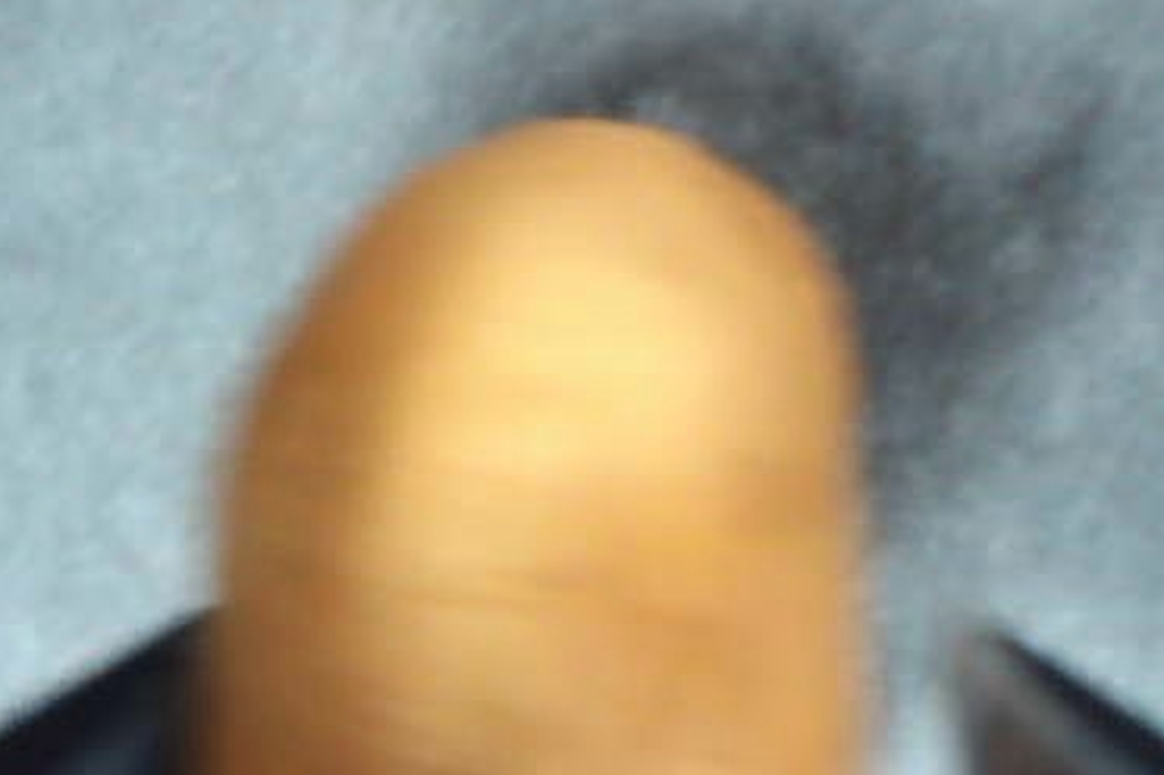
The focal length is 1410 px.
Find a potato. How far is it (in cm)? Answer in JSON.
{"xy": [541, 597], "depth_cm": 9.5}
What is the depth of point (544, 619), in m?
0.094
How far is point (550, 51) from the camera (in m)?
0.145
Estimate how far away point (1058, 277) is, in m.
0.144
